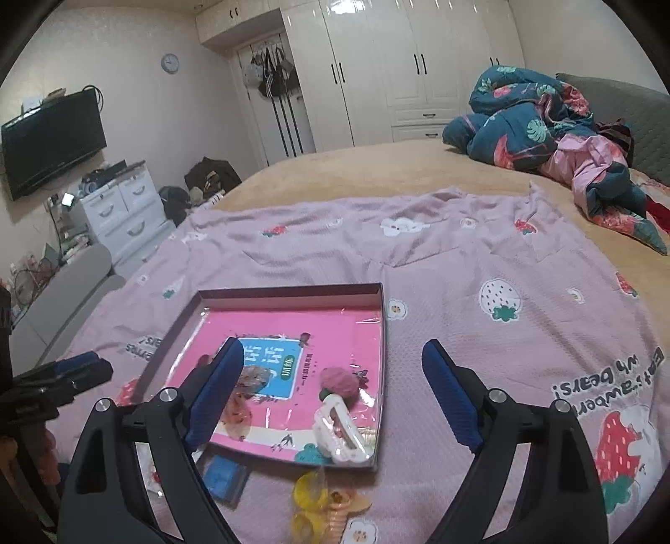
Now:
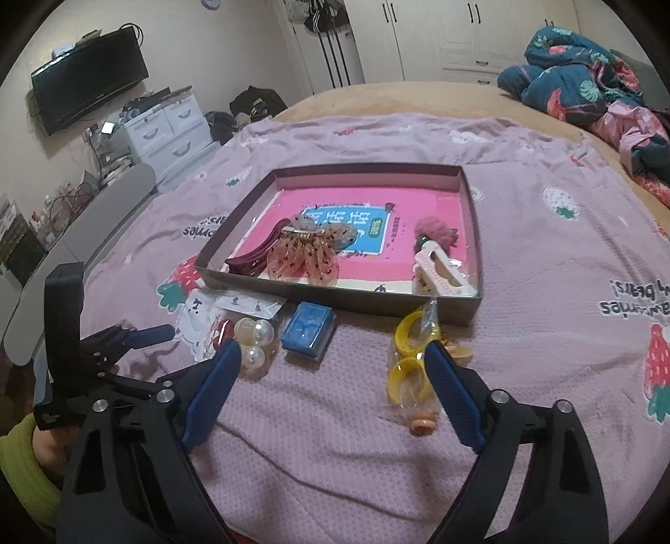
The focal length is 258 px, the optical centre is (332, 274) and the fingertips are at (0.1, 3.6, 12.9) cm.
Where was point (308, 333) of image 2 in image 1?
[220, 485]
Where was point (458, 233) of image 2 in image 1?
[369, 372]
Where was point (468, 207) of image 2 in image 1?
[382, 339]
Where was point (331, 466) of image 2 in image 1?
out of view
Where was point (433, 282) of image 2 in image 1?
[329, 444]
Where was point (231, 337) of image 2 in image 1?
[158, 482]
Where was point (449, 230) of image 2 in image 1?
[356, 377]
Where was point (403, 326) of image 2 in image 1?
[301, 484]
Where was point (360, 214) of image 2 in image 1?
[274, 351]
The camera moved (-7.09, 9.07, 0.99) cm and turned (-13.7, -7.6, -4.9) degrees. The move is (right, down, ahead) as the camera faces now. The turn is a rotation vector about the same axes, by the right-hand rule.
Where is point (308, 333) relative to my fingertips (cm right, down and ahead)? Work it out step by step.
In image 1: (220, 485)
Lens distortion: too large to triangulate
Estimated depth ~ 19.7 cm
Right of the camera = (x - centre x) * depth / focal length = (308 - 332) * 19.7 / 258 = -1.8 cm
Down from the camera = (y - centre y) * depth / focal length = (333 - 274) * 19.7 / 258 = 4.5 cm
Offset = (right, down, depth) - fingertips = (-1.8, 4.5, 19.7) - (0.1, 3.6, 12.9) = (-1.9, 0.9, 6.8) cm
If I closed now, would that point be between the fingertips? no
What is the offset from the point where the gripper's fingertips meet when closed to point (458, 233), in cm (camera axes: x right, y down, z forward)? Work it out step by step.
In image 1: (369, 372)
Lens distortion: too large to triangulate
Estimated depth ~ 26.8 cm
Right of the camera ~ 14.5 cm
Down from the camera ~ -4.8 cm
Offset = (right, down, depth) - fingertips = (14.5, -4.8, 26.8) - (0.1, 3.6, 12.9) = (14.4, -8.4, 13.9) cm
If I closed now, would that point be between the fingertips? no
